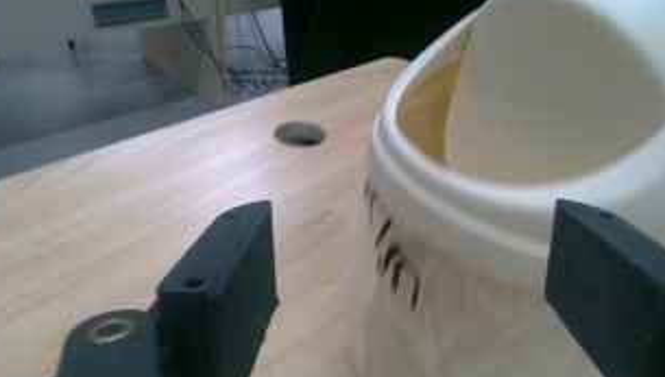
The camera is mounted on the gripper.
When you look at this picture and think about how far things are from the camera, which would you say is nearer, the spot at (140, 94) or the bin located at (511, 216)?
bin located at (511, 216)
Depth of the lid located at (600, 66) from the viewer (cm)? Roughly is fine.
14
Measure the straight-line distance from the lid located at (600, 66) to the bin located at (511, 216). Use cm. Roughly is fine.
5
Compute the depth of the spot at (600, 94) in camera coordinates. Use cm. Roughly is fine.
14
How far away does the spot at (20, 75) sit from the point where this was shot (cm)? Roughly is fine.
192
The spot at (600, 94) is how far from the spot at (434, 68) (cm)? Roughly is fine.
8
